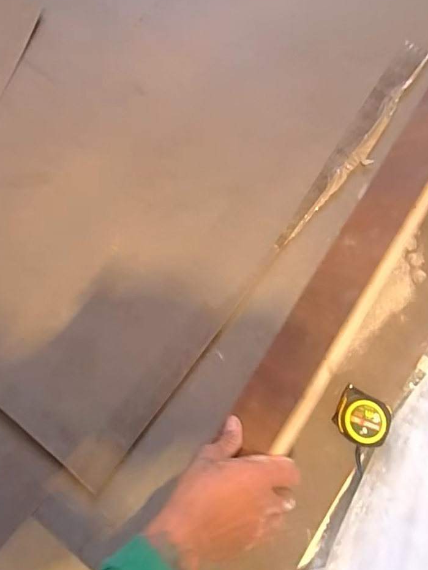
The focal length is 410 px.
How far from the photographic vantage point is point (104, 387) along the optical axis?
1.870ft

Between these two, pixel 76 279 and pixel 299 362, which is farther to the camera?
pixel 76 279

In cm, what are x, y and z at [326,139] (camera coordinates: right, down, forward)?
(17.1, -22.6, 59.5)

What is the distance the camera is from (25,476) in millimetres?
555

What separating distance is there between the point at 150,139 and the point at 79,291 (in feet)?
0.823

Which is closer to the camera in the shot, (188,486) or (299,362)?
(188,486)

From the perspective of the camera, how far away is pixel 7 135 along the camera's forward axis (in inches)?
24.50

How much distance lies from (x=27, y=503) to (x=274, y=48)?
74.5cm

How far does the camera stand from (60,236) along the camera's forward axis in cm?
60.1

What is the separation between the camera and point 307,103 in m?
0.609

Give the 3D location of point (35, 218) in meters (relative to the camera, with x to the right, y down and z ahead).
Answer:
(-0.257, -0.103, 0.602)

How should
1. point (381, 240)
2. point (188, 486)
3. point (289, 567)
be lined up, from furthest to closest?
point (289, 567)
point (381, 240)
point (188, 486)

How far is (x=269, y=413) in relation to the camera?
48.5 centimetres

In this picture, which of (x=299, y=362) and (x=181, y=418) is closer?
(x=299, y=362)

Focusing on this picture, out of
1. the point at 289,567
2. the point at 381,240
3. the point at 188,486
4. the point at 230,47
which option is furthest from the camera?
the point at 230,47

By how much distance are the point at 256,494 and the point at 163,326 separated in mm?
245

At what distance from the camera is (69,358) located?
0.574m

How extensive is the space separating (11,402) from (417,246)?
1.935 feet

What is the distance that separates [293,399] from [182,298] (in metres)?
0.210

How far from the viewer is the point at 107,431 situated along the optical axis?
1.843 feet

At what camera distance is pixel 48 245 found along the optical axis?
598 millimetres

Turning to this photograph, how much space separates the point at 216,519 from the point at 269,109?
1.797 feet

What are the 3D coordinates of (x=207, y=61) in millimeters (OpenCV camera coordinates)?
(-10, -364, 627)
